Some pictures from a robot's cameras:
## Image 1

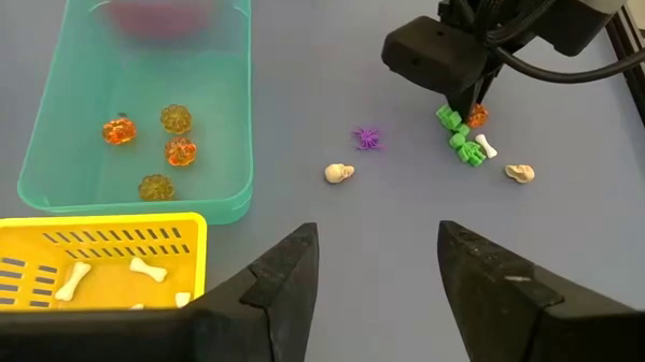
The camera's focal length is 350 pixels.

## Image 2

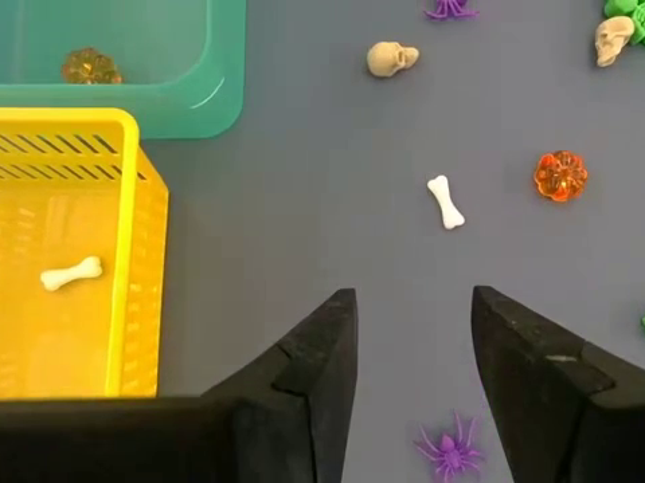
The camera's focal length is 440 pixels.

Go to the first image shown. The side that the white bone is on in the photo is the left.
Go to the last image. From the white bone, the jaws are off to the left as seen in the photo.
